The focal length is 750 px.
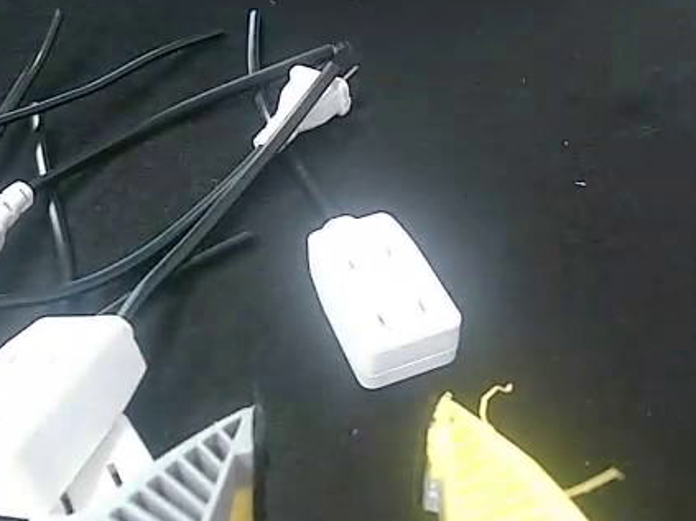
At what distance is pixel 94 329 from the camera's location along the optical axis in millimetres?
184

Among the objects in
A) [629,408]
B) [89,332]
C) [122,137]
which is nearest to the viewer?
[89,332]

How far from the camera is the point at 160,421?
20.4 centimetres

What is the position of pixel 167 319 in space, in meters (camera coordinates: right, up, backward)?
(-0.055, -0.018, -0.225)

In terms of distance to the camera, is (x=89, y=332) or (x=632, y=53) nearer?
(x=89, y=332)

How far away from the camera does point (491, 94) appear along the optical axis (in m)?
0.297

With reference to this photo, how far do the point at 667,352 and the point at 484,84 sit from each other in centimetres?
13.0

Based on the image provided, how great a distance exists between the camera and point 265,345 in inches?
8.67

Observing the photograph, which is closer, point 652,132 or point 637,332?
point 637,332

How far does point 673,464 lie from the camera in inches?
7.94

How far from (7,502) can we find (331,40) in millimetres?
224

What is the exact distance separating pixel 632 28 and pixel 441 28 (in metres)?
0.081

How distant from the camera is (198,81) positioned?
0.971 feet

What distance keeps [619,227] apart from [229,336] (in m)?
0.135

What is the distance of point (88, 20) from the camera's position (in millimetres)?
318

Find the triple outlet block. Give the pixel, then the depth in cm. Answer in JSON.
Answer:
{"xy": [384, 298], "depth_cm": 20.5}

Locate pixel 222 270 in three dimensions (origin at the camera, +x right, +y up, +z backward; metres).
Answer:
(-0.040, -0.003, -0.237)

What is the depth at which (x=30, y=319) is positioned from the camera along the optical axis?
22.4 cm
